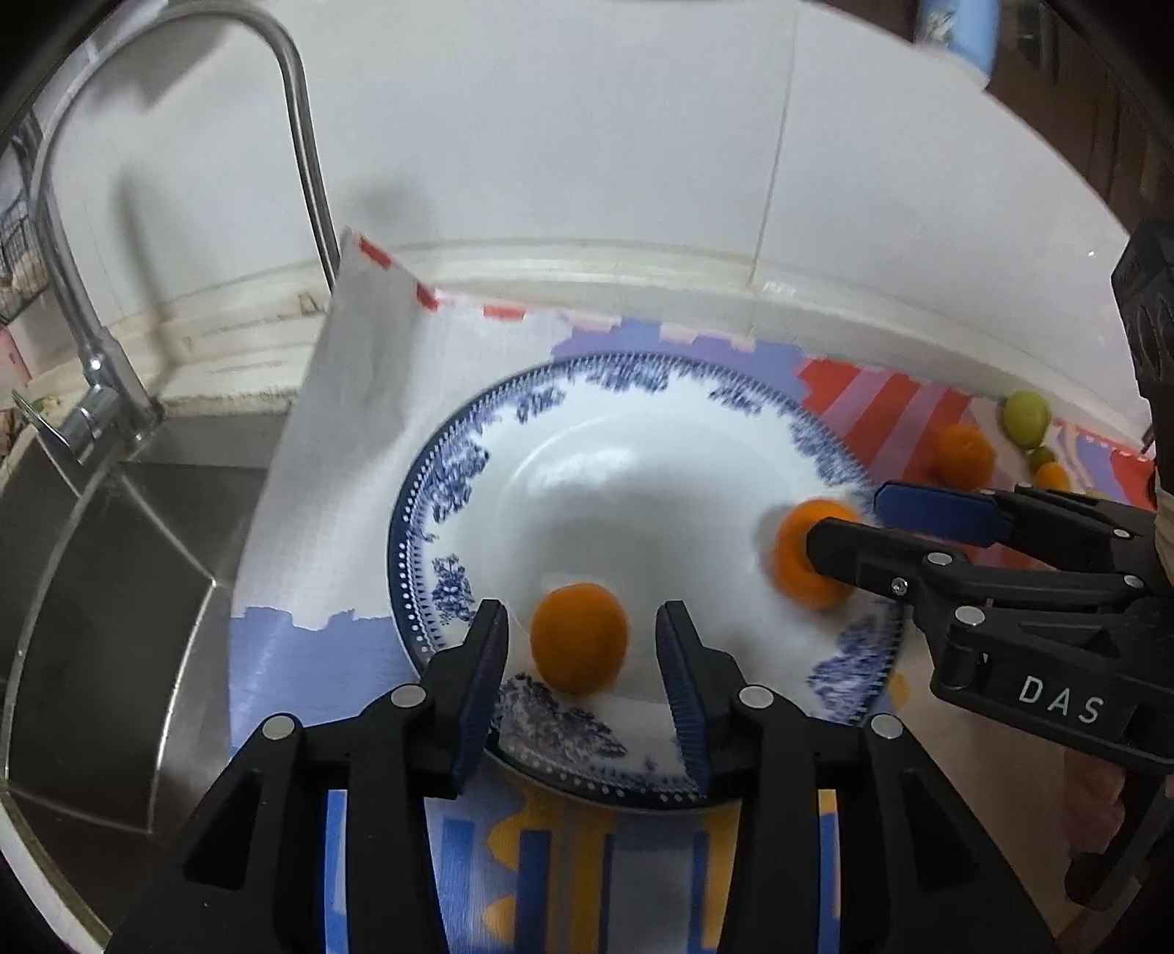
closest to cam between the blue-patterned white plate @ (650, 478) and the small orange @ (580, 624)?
small orange
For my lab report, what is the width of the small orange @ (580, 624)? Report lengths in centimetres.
3
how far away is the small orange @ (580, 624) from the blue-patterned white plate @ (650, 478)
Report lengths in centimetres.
9
